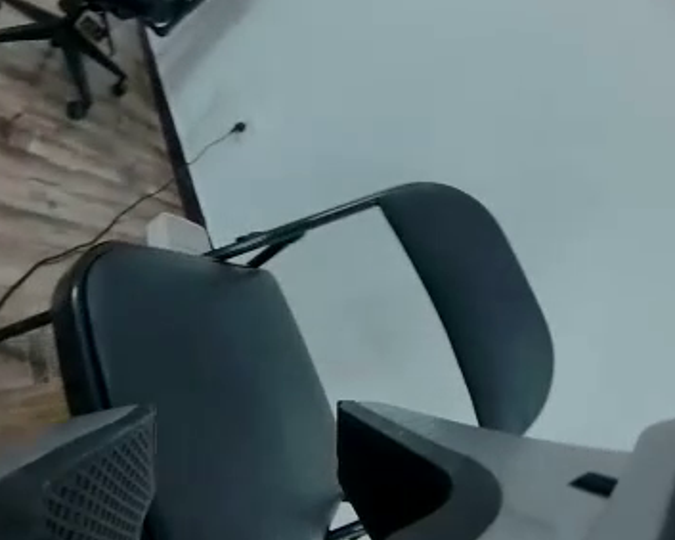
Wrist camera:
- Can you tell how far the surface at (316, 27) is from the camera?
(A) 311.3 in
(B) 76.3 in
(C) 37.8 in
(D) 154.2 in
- C
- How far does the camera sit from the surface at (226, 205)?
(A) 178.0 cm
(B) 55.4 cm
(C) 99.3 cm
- C
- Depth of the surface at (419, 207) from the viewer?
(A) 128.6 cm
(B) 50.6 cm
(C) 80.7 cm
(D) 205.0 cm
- B
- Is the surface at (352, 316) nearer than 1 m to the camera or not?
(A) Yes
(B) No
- A
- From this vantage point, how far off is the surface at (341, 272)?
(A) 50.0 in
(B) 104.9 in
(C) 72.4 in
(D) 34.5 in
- D
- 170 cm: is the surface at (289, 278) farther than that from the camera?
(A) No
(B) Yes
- A
